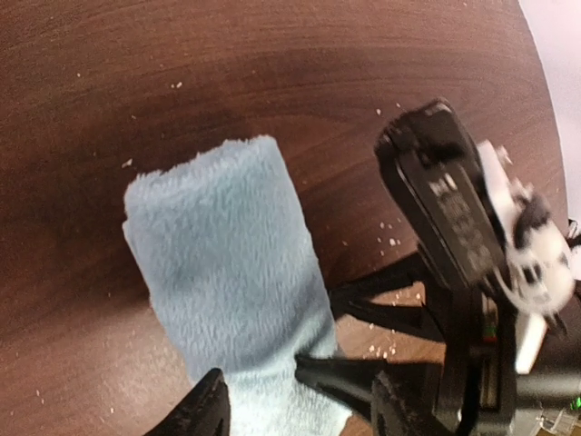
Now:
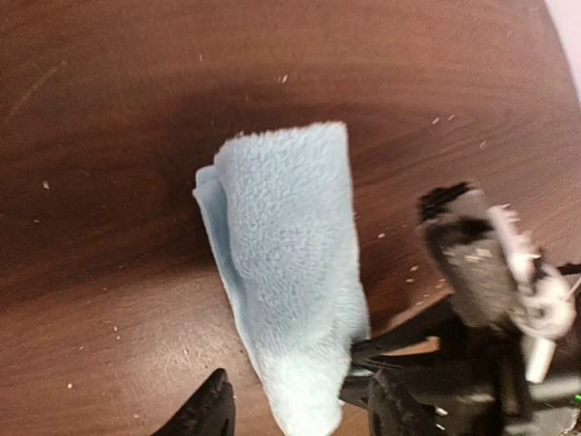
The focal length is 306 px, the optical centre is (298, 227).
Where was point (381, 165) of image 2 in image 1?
[310, 175]
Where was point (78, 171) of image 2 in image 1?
out of view
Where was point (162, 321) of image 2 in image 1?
[80, 381]
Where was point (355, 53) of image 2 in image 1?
[271, 40]
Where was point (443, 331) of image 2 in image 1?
moved
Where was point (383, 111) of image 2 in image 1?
[309, 107]
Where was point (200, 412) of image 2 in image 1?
on the gripper
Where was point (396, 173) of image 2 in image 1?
[329, 182]
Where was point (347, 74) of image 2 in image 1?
[260, 67]
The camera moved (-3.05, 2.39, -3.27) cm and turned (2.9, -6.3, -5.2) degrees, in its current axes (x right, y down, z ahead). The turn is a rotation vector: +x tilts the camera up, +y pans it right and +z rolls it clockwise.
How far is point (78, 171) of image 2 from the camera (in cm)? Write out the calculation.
Same point in image 1: out of view, so can't triangulate
Depth ≈ 14.2 cm
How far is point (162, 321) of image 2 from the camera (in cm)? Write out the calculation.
Same point in image 1: (80, 381)
Lens distortion: too large to triangulate
Depth ≈ 16.3 cm
